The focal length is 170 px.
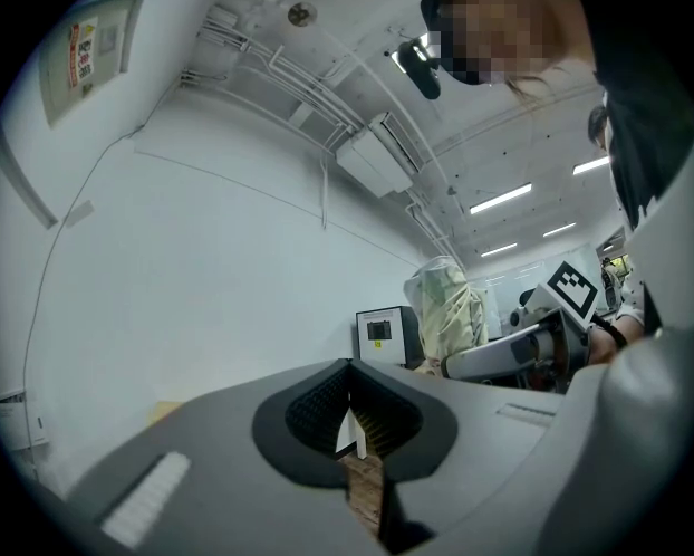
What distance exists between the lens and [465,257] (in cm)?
576.8

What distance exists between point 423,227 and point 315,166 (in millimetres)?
2138

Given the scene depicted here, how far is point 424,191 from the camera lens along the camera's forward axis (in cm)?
291.1

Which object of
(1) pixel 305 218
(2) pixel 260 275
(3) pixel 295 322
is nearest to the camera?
(2) pixel 260 275

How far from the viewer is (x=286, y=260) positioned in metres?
1.17

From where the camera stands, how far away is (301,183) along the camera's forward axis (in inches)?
57.99

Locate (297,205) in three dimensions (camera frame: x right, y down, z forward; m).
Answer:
(-0.432, -0.627, 1.366)

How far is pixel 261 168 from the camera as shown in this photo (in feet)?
3.88

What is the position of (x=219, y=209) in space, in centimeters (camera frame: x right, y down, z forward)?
(-82.6, -44.1, 88.9)

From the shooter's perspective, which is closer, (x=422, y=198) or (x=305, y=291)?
(x=305, y=291)

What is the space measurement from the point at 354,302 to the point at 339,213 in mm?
966

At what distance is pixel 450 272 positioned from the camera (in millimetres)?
173

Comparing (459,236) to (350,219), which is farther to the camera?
(459,236)

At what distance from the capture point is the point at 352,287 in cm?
160.6

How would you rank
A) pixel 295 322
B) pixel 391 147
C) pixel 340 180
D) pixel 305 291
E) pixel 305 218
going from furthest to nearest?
1. pixel 340 180
2. pixel 391 147
3. pixel 305 218
4. pixel 305 291
5. pixel 295 322

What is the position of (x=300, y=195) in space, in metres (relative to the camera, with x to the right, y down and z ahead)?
(-0.426, -0.755, 1.427)

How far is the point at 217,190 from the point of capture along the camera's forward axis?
0.89m

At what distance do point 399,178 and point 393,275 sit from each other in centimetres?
129.4

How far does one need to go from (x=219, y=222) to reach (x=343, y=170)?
1778 mm

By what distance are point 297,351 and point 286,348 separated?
0.278ft

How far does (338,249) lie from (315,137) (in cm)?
135.7

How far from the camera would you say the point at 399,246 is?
272.7 centimetres

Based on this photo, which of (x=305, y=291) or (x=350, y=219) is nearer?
(x=305, y=291)
